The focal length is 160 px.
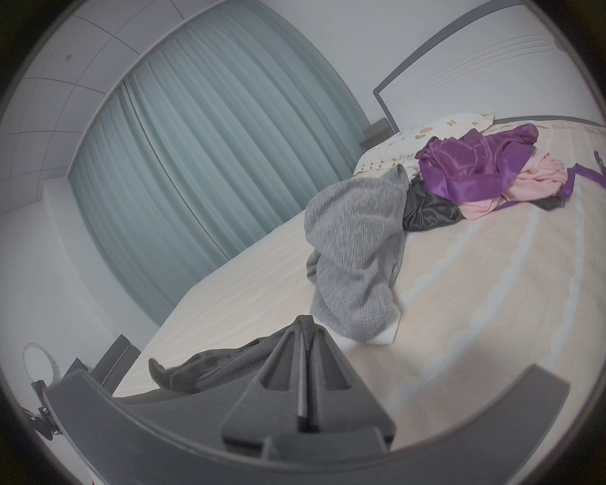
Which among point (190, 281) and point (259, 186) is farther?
point (190, 281)

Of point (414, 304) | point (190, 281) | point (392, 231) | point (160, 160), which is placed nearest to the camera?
point (414, 304)

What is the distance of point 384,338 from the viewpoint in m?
0.13

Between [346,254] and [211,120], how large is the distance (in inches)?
60.65

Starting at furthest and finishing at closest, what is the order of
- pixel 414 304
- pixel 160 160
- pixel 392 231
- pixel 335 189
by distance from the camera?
pixel 160 160 → pixel 335 189 → pixel 392 231 → pixel 414 304

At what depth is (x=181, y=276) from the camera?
1.43m

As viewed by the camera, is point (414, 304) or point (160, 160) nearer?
point (414, 304)

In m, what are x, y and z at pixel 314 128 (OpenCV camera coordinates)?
(0.100, -0.923, 1.164)

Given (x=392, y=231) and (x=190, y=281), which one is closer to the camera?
(x=392, y=231)

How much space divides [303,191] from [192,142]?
40.78 inches

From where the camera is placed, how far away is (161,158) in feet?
3.48

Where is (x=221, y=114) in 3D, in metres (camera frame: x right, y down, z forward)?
(-0.654, -1.037, 1.023)

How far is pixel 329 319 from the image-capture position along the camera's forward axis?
164mm

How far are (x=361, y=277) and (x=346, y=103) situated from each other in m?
1.60

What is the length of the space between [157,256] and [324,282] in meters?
1.90

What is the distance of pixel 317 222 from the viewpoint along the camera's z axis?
0.758ft

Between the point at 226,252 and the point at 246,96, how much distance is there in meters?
1.34

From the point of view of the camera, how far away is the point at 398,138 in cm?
60.5

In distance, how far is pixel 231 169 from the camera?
46.49 inches

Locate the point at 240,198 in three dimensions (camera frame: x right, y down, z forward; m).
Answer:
(-0.506, -0.362, 1.261)

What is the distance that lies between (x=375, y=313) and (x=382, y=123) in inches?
54.14

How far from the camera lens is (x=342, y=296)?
0.14 m

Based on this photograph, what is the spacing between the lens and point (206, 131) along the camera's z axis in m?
1.05
